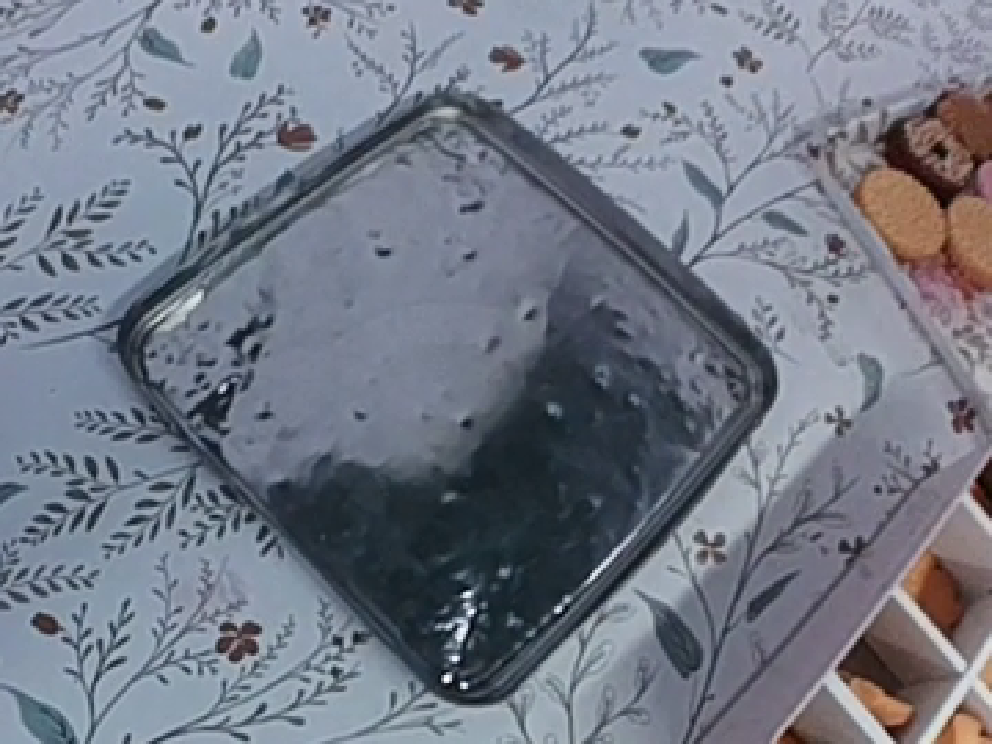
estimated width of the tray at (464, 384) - 19.1cm
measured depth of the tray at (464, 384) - 33.1cm
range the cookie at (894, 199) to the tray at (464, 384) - 22.5cm
